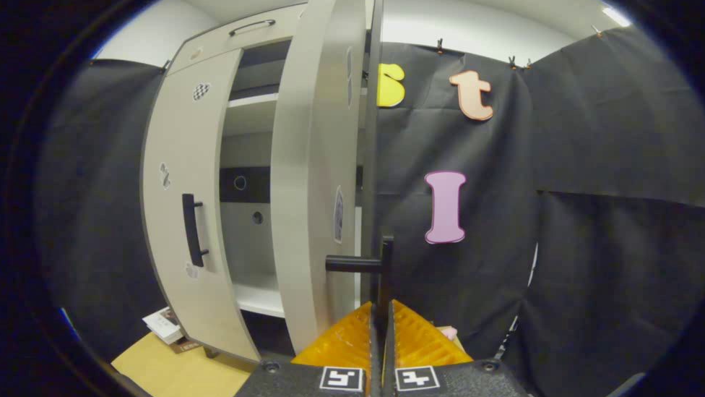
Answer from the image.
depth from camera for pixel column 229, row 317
Its depth is about 39.8 centimetres.
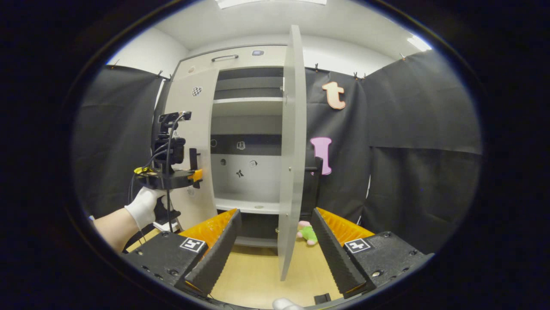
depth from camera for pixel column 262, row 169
Its depth is about 81.6 centimetres.
